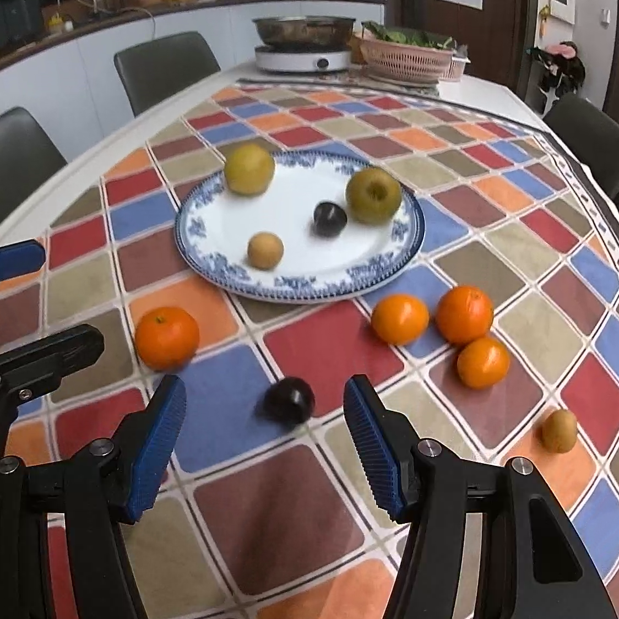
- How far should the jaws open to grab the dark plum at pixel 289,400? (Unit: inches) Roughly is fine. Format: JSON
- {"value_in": 1}
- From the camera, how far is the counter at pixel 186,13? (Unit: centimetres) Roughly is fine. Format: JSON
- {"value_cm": 117}
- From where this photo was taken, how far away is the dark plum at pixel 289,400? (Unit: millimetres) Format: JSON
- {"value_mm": 165}
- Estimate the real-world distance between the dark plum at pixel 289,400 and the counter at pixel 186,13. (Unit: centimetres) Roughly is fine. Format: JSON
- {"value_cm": 173}
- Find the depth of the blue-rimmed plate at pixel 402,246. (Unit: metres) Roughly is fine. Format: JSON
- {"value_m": 0.25}
